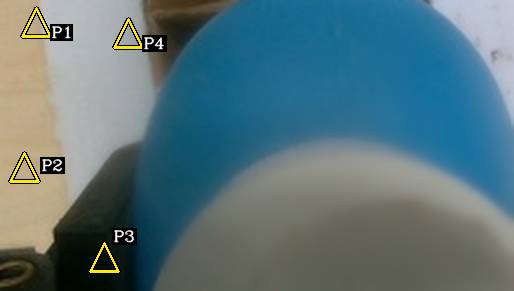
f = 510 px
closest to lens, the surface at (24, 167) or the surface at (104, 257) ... surface at (104, 257)
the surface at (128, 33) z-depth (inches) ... 14.0
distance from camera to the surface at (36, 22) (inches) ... 14.9
